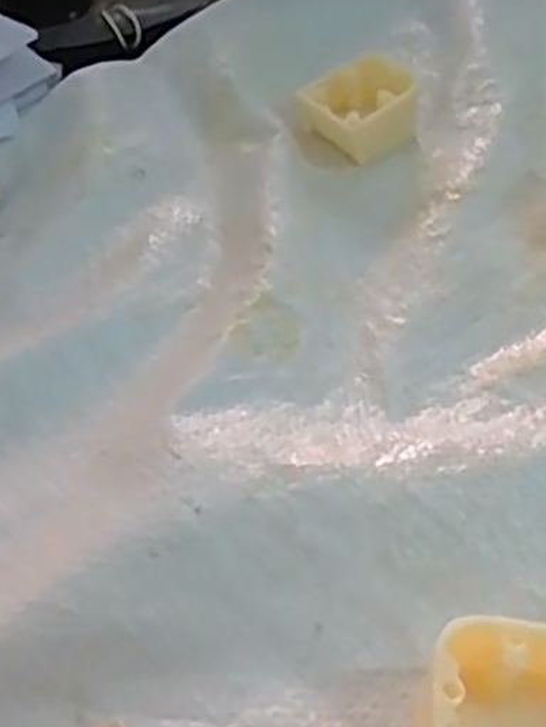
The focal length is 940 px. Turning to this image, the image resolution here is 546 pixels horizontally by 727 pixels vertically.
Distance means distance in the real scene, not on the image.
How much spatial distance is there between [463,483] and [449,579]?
0.036 meters

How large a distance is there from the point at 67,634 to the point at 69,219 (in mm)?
230

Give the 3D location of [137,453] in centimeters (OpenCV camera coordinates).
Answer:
(-5.0, 3.3, 35.4)

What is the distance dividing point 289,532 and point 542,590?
0.088 metres

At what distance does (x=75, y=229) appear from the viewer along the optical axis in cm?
46.6

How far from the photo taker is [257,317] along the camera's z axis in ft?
1.325

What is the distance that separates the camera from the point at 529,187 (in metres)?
0.481

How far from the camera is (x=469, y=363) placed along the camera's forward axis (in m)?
0.398

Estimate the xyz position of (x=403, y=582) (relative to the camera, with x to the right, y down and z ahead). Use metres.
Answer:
(0.044, 0.073, 0.319)

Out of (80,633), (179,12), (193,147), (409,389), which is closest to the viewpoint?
(80,633)

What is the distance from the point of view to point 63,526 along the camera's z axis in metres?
0.339

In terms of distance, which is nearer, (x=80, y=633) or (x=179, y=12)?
(x=80, y=633)

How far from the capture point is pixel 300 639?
1.037 ft

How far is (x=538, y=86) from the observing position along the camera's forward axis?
21.62 inches

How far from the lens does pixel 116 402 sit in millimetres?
385

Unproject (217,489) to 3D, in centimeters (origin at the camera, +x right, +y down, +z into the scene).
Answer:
(-1.9, 4.4, 33.6)

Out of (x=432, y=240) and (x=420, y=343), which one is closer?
(x=420, y=343)

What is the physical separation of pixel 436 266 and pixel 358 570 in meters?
0.168

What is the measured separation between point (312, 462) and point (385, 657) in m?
0.073

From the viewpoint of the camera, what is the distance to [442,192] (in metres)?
0.478

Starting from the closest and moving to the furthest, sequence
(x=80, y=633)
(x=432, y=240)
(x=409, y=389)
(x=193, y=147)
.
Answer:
(x=80, y=633), (x=409, y=389), (x=432, y=240), (x=193, y=147)

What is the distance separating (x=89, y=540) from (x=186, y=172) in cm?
24.0

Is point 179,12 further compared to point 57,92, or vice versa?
point 179,12
